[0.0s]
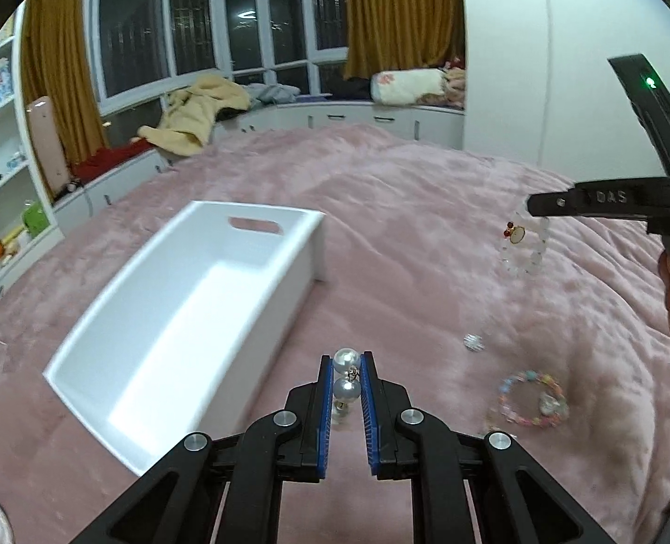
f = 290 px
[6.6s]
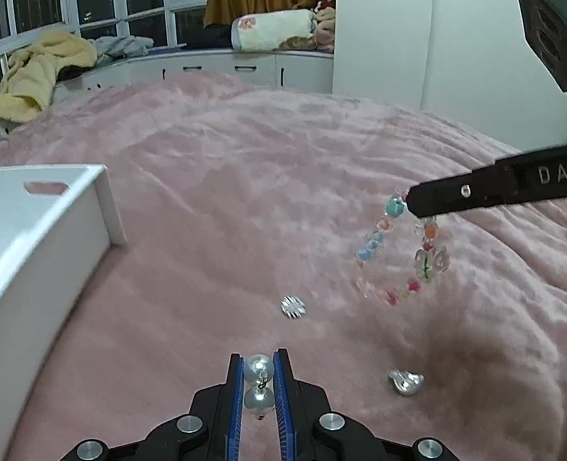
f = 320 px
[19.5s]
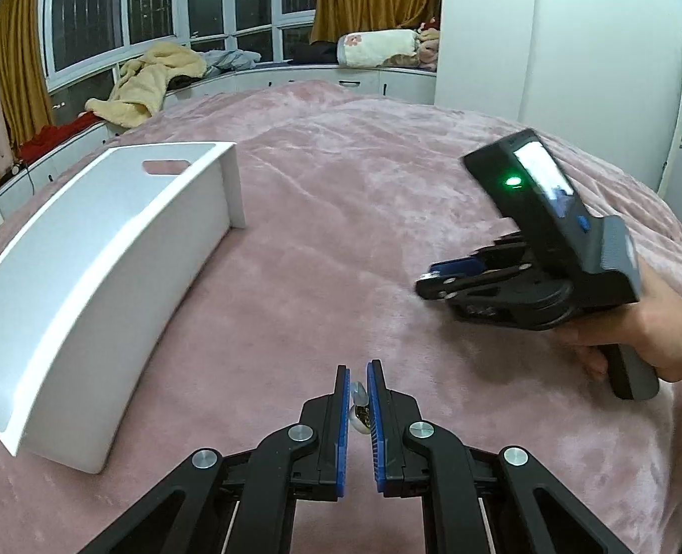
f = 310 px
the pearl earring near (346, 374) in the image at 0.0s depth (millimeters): 113
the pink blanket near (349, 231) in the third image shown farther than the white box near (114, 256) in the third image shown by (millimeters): 164
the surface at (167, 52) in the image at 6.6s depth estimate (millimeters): 1866
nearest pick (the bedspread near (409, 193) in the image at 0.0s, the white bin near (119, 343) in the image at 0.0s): white bin
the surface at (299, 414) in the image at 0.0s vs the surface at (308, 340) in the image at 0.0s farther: surface at (308, 340) in the image at 0.0s
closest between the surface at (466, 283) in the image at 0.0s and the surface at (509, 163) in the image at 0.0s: surface at (466, 283) in the image at 0.0s
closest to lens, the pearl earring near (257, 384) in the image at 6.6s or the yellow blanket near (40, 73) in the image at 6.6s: pearl earring
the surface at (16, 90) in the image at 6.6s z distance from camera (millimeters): 1216
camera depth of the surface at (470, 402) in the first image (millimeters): 236
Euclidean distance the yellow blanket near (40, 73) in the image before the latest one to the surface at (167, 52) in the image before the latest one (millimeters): 866
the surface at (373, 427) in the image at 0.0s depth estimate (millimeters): 70
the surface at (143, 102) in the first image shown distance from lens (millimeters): 1536
